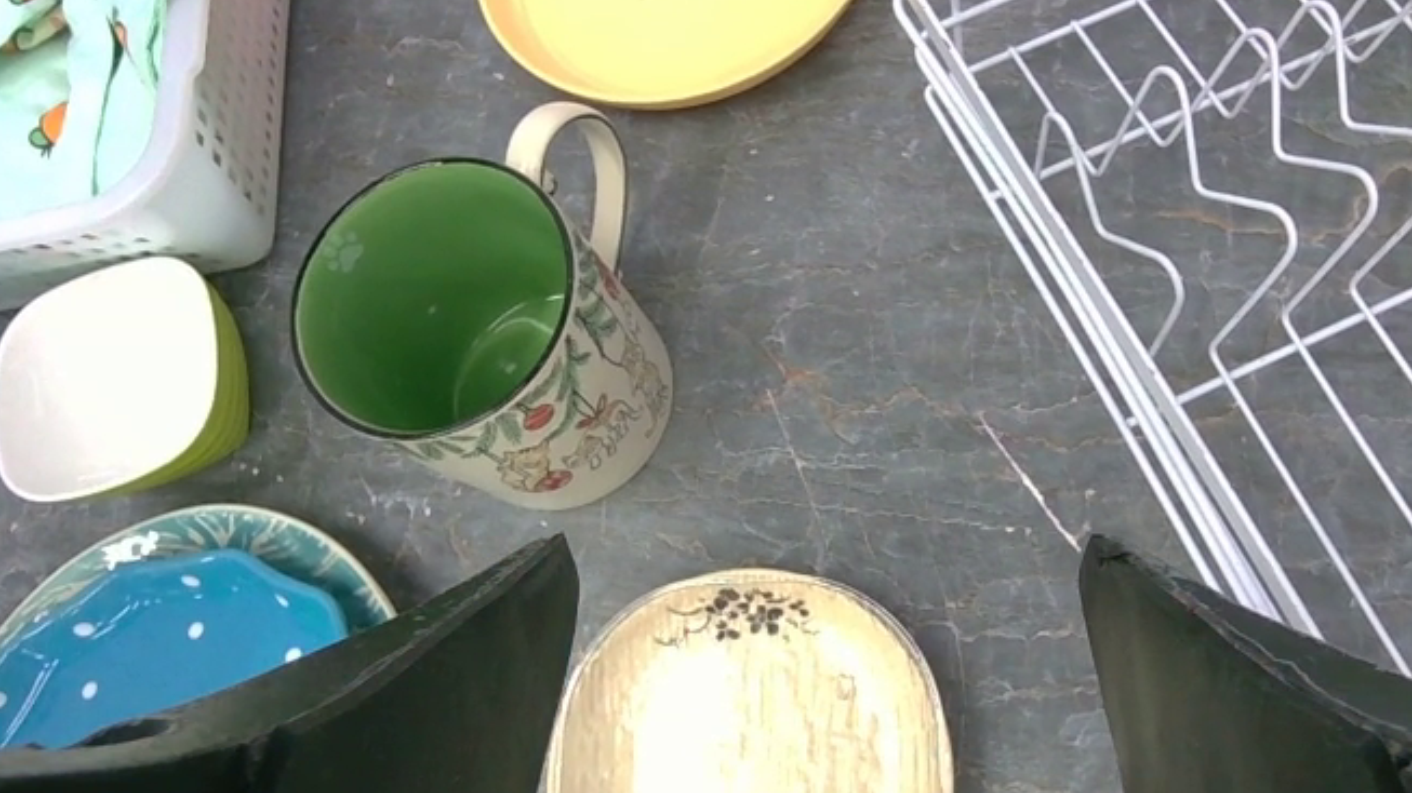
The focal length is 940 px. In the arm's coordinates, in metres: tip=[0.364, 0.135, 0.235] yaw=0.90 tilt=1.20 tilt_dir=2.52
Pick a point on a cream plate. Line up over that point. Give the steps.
Cream plate: pixel (749, 761)
Where the gripper would land: (902, 665)
Gap right in the image ≈ -0.060 m
Gap up in the image ≈ -0.034 m
Image right, in the arm's axes = (cos(yaw), sin(yaw)) = (cos(0.90), sin(0.90)) = (0.622, 0.783)
Image up, in the arm's axes = (-sin(yaw), cos(yaw)) = (-0.783, 0.622)
Move = gap right × image right + gap up × image up = -0.060 × (0.622, 0.783) + (-0.034) × (-0.783, 0.622) = (-0.011, -0.068) m
Goal = tip + move = (0.364, 0.135) + (-0.011, -0.068) = (0.353, 0.067) m
Distance to move = √((-0.011)² + (-0.068)²) = 0.069 m
Already lined up (within 0.02 m)? 0.069 ≥ 0.02, so no
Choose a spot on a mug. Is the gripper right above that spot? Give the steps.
Mug: pixel (481, 353)
Where the gripper would land: (902, 665)
Gap right in the image ≈ -0.180 m
Gap up in the image ≈ 0.134 m
Image right, in the arm's axes = (cos(yaw), sin(yaw)) = (cos(0.90), sin(0.90)) = (0.622, 0.783)
Image up, in the arm's axes = (-sin(yaw), cos(yaw)) = (-0.783, 0.622)
Move = gap right × image right + gap up × image up = -0.180 × (0.622, 0.783) + 0.134 × (-0.783, 0.622) = (-0.217, -0.058) m
Goal = tip + move = (0.364, 0.135) + (-0.217, -0.058) = (0.147, 0.077) m
Distance to move = √((-0.217)² + (-0.058)²) = 0.225 m
Lined up (within 0.02 m)? 0.225 ≥ 0.02, so no
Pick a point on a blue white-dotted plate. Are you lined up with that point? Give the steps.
Blue white-dotted plate: pixel (219, 526)
Where the gripper would land: (902, 665)
Gap right in the image ≈ -0.284 m
Gap up in the image ≈ 0.059 m
Image right, in the arm's axes = (cos(yaw), sin(yaw)) = (cos(0.90), sin(0.90)) = (0.622, 0.783)
Image up, in the arm's axes = (-sin(yaw), cos(yaw)) = (-0.783, 0.622)
Move = gap right × image right + gap up × image up = -0.284 × (0.622, 0.783) + 0.059 × (-0.783, 0.622) = (-0.223, -0.186) m
Goal = tip + move = (0.364, 0.135) + (-0.223, -0.186) = (0.141, -0.051) m
Distance to move = √((-0.223)² + (-0.186)²) = 0.290 m
Lined up (within 0.02 m)? 0.290 ≥ 0.02, so no
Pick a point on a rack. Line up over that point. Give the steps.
Rack: pixel (1410, 325)
Where the gripper would land: (902, 665)
Gap right in the image ≈ 0.204 m
Gap up in the image ≈ 0.132 m
Image right, in the arm's axes = (cos(yaw), sin(yaw)) = (cos(0.90), sin(0.90)) = (0.622, 0.783)
Image up, in the arm's axes = (-sin(yaw), cos(yaw)) = (-0.783, 0.622)
Move = gap right × image right + gap up × image up = 0.204 × (0.622, 0.783) + 0.132 × (-0.783, 0.622) = (0.024, 0.242) m
Goal = tip + move = (0.364, 0.135) + (0.024, 0.242) = (0.388, 0.377) m
Distance to move = √(0.024² + 0.242²) = 0.243 m
Already lined up (within 0.02 m)? 0.243 ≥ 0.02, so no
